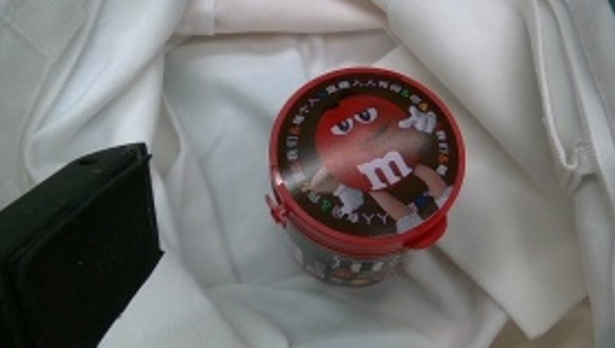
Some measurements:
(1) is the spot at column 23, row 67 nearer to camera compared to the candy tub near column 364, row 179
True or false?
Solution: false
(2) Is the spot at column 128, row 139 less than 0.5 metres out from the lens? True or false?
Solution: true
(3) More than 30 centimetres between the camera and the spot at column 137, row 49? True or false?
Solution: false
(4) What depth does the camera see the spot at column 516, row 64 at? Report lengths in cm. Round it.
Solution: roughly 21 centimetres
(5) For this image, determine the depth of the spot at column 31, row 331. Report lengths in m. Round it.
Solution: roughly 0.07 metres
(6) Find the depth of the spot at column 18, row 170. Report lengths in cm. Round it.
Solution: roughly 18 centimetres
